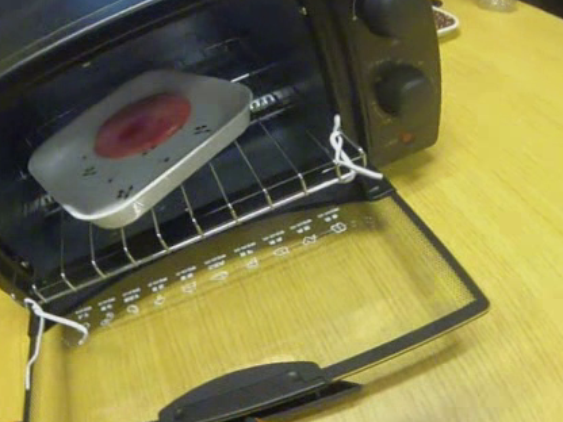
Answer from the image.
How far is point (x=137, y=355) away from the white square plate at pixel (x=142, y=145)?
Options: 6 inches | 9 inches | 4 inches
6 inches
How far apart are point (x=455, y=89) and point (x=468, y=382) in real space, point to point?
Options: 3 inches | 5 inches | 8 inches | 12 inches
12 inches
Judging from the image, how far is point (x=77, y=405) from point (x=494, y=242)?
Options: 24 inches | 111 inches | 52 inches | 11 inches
11 inches
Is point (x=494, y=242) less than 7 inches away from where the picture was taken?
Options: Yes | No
No
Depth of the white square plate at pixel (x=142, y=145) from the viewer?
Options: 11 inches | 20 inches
11 inches
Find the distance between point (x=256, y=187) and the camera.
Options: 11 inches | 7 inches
11 inches
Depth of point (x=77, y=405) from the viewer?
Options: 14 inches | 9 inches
9 inches
